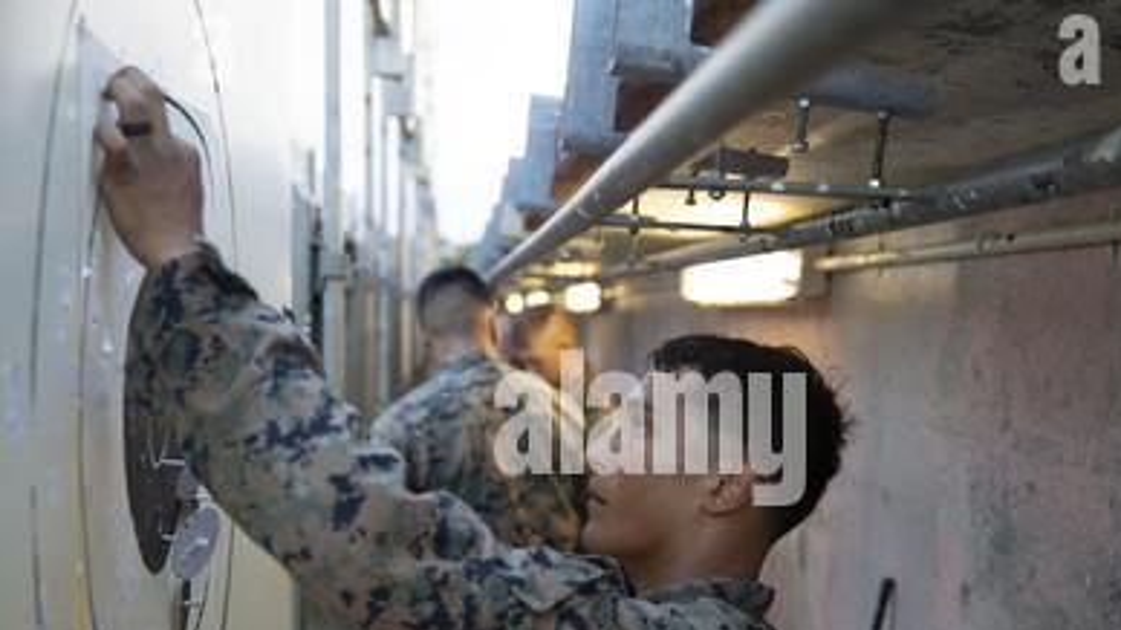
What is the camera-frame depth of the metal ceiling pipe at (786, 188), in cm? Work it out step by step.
Opposite edges: (661, 182), (915, 195)
Actual size across the view ~ 27.7 cm
Size in pixels = sqrt((915 - 661)**2 + (195 - 182)**2) = 254 px
Focal length ~ 1100 px
Depth = focal length * actual size / size in pixels = 1100 * 27.7 / 254 = 120.0 cm
